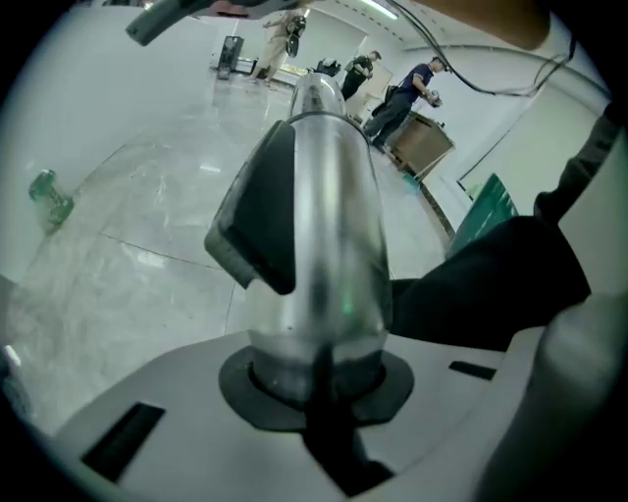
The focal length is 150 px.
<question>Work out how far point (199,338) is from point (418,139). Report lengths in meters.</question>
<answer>2.544 meters.</answer>
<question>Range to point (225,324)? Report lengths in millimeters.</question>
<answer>249 millimeters.</answer>
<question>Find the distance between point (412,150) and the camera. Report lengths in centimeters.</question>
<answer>154.8 centimeters.</answer>
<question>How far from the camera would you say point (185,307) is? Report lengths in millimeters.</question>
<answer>227 millimeters.</answer>
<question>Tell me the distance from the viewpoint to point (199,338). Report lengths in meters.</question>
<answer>0.212 meters.</answer>
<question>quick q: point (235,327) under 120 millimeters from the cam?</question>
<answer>No.</answer>
